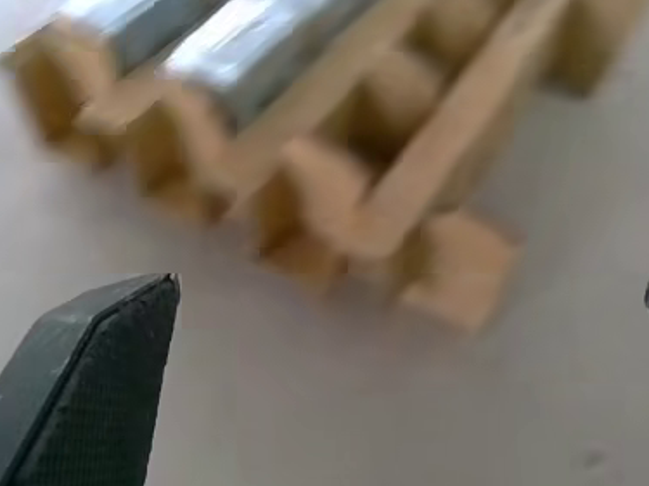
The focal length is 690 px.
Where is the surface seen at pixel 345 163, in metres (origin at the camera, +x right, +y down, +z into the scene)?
(0.006, -0.022, 0.188)

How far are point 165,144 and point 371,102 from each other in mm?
66

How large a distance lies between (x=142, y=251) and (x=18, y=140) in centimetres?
6.4

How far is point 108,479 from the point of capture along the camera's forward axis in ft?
0.244

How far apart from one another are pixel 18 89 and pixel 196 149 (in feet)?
0.196

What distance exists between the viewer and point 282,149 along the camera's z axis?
7.55 inches

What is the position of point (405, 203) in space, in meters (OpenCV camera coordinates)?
(0.022, -0.011, 0.185)

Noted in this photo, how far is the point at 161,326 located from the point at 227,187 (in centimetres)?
9.9

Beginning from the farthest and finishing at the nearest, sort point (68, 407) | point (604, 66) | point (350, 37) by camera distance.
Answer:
point (604, 66)
point (350, 37)
point (68, 407)

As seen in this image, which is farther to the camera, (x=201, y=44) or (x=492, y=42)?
(x=492, y=42)

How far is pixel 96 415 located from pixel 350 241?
11.4 cm

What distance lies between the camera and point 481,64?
0.226m

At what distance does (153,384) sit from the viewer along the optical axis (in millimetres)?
92

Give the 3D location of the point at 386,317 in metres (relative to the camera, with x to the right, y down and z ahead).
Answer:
(0.019, 0.022, 0.204)

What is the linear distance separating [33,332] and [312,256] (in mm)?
134

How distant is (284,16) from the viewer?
209mm

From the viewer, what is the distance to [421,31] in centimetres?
24.0

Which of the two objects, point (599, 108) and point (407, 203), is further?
point (599, 108)

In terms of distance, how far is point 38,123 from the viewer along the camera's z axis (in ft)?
0.731

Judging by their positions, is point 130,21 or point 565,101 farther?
point 565,101

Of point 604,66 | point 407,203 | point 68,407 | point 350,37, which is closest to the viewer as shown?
point 68,407

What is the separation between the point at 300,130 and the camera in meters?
0.197

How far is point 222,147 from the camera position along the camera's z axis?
197 millimetres
